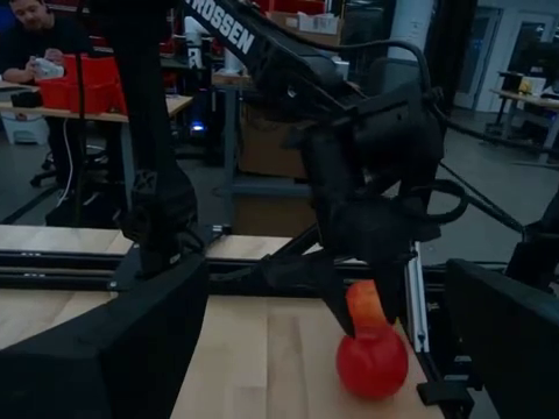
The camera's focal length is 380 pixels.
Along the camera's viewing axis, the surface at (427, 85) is 329 mm out.
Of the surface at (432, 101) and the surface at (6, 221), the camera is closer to the surface at (432, 101).
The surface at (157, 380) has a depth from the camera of 77 mm.
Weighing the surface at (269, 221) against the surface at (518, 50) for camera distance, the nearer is the surface at (269, 221).
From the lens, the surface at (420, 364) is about 473 mm away.
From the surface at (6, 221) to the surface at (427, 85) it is 2761 mm.
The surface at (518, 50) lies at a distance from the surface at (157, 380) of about 6018 mm.
